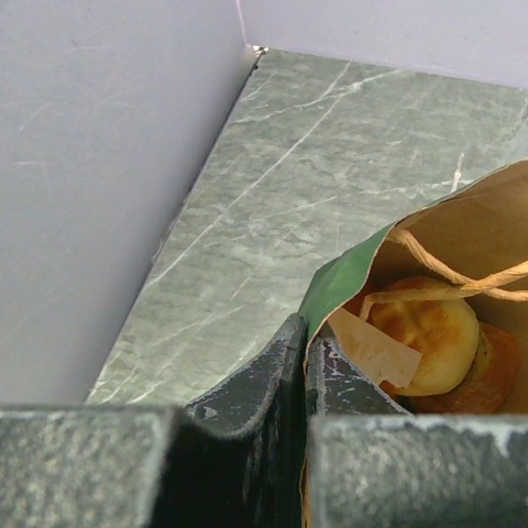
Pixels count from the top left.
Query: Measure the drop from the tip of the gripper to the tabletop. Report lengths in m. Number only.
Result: 0.29
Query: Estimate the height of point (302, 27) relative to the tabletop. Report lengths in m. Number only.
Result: 0.03
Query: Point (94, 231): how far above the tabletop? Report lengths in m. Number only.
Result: 0.08
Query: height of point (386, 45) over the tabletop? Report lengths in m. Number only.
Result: 0.02
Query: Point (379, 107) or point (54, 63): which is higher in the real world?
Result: point (54, 63)
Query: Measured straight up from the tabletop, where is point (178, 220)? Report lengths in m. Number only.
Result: 0.00
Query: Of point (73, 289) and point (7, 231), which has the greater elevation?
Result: point (7, 231)
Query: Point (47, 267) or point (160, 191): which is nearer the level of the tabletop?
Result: point (160, 191)
